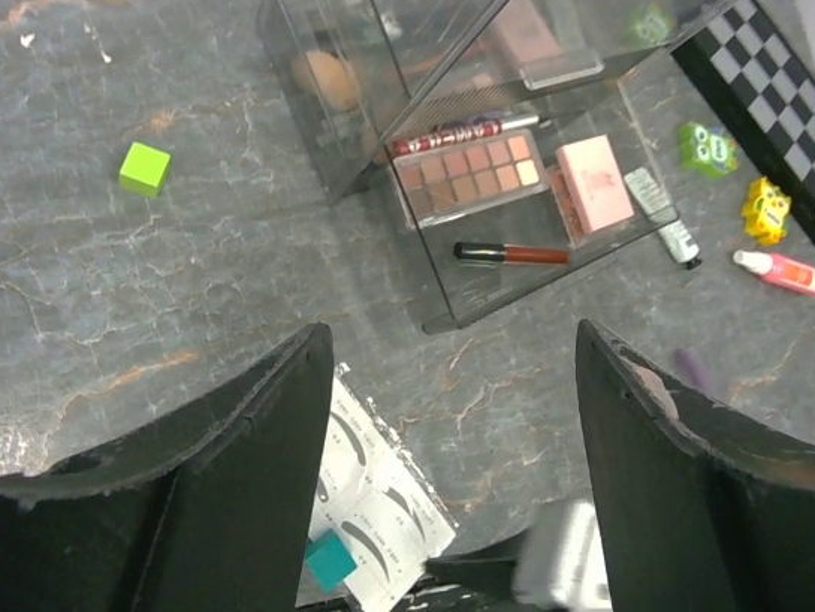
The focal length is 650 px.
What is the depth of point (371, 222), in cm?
51.1
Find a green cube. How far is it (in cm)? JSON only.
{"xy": [708, 147], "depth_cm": 70.6}
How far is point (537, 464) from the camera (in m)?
0.521
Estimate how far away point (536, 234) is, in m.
0.523
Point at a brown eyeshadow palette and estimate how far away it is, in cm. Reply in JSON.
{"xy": [461, 178], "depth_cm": 48.7}
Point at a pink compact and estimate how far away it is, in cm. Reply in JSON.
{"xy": [588, 163], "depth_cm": 53.1}
